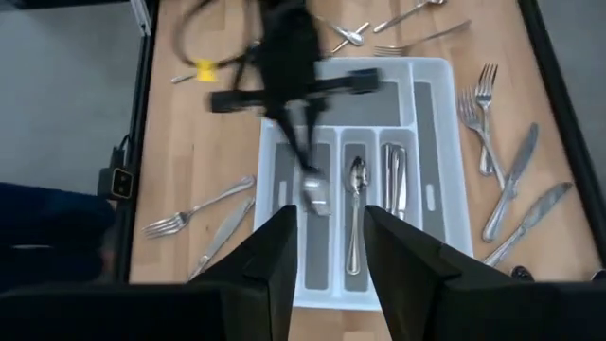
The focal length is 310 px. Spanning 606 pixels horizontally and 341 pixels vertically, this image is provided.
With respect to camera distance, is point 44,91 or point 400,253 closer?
point 400,253

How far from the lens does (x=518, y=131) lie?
513 millimetres

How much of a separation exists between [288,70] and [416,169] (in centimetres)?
29.3

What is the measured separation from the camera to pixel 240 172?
0.521 meters

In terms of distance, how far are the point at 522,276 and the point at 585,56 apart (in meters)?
1.650

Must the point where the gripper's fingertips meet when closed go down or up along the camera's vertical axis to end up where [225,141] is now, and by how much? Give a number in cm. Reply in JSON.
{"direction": "up", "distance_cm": 6.8}

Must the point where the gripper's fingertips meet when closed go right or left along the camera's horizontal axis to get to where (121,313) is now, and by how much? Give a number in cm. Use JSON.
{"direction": "left", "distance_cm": 3.1}

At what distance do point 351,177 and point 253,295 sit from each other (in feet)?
1.519

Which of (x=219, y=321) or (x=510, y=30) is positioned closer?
(x=219, y=321)

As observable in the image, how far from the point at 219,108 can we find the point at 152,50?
393 mm

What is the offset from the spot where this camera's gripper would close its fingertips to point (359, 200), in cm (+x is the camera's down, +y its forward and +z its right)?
(3.0, 38.4, 8.1)

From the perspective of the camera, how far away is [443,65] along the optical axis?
0.509 metres

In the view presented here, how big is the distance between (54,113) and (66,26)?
1.682 feet

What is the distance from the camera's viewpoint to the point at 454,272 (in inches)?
2.44

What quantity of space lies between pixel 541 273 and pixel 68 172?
168.2 centimetres

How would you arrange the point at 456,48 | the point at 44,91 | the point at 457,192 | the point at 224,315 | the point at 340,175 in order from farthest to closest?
the point at 44,91 > the point at 456,48 > the point at 340,175 > the point at 457,192 > the point at 224,315

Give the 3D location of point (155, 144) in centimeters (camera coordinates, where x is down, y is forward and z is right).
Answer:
(-4.6, 54.7, -26.1)

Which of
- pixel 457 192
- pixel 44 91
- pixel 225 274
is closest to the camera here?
pixel 225 274

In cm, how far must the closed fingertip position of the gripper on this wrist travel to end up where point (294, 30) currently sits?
22.2

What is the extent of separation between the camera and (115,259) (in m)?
0.490

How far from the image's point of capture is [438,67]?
0.516 meters

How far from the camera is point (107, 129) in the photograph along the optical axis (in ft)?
4.660

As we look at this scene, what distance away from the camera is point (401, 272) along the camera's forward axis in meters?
0.075

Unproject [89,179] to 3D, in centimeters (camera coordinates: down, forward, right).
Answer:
(4.2, 135.3, -94.3)

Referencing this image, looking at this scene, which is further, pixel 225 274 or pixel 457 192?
pixel 457 192

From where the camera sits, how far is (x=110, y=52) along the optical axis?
1.550 meters

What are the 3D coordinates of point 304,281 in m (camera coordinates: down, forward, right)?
(0.168, 0.463, 0.004)
